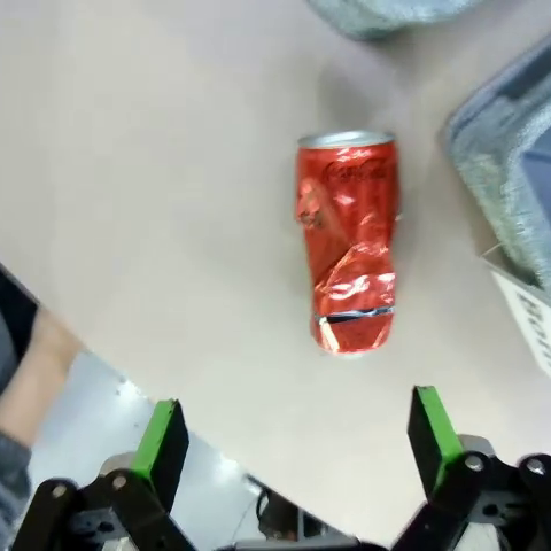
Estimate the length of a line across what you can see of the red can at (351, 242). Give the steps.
Real size ≈ 4.6 cm
Opposite edges: (304, 242), (392, 242)
Size in the image = 392 - 304 = 88 px
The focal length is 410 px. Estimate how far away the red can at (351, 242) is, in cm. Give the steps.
Distance from the camera = focal length × real size / size in the image = 410 × 4.6 / 88 = 21.4 cm
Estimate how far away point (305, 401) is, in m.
0.331
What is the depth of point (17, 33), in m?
0.208
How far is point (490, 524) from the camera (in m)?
0.087
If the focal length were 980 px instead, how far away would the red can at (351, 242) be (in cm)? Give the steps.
Distance from the camera = focal length × real size / size in the image = 980 × 4.6 / 88 = 51.2 cm
